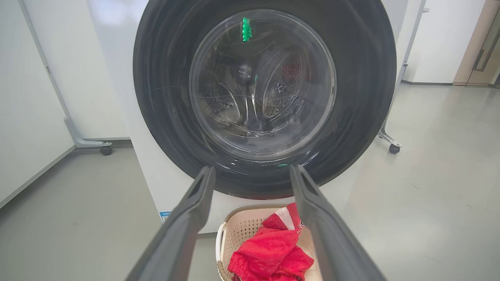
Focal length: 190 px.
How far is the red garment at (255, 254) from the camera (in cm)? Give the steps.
Physical span ≈ 15.7 cm
Edge pixels: (229, 263), (296, 241)
Span in the image = √((296 − 229)² + (263 − 241)²) = 71 px
Distance from the camera = focal length × physical span ÷ span in the image = 190 × 15.7 ÷ 71 = 42.0 cm
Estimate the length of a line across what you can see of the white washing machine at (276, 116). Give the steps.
Physical span ≈ 51.0 cm
Edge pixels: (125, 116), (385, 116)
Span in the image = 385 − 125 = 260 px
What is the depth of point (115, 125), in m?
0.950
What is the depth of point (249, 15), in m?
0.335
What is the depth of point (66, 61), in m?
0.782
